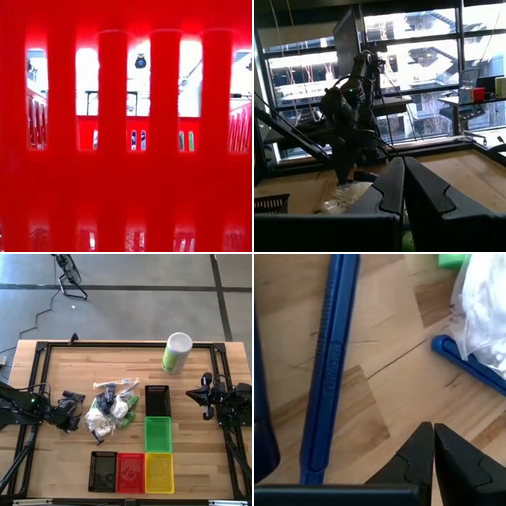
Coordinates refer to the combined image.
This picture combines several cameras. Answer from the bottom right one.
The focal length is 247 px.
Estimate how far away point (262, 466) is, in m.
0.08
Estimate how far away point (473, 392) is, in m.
0.18
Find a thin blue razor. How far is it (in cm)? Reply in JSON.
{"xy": [327, 368], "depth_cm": 9.9}
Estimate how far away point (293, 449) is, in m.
0.11
